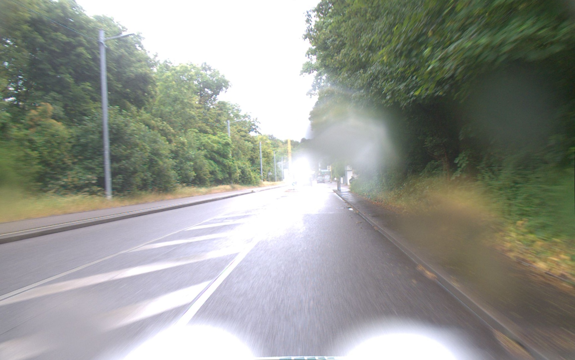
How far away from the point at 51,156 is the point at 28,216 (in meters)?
6.97

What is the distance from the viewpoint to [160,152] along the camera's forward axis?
33901 mm

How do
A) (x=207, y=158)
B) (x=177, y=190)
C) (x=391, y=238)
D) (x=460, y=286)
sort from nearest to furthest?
(x=460, y=286)
(x=391, y=238)
(x=177, y=190)
(x=207, y=158)

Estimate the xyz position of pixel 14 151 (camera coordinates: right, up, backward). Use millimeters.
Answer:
(-12643, 1124, -22011)

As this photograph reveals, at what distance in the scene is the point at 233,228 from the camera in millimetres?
14845

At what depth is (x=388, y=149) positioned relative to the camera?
28.8 metres

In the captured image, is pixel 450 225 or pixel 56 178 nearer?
pixel 450 225

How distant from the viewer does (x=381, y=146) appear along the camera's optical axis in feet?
92.5

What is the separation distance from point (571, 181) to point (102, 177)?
24572 millimetres

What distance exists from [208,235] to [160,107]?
4013cm

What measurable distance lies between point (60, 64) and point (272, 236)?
2006 cm

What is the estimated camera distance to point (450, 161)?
66.0 feet

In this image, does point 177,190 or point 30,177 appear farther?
point 177,190

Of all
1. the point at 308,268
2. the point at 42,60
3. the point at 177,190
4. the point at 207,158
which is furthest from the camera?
the point at 207,158

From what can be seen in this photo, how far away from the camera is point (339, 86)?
20990 millimetres

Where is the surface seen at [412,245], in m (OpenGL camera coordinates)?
(2.55, -1.38, -10.25)

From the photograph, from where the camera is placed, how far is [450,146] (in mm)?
18601

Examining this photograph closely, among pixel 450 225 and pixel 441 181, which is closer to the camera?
pixel 450 225

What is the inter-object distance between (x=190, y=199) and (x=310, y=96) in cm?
2425

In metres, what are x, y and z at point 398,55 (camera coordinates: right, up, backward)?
(2.24, 2.43, -10.17)

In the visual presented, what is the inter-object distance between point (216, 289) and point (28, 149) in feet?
64.9

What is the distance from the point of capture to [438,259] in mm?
8633

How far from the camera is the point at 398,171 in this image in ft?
91.8
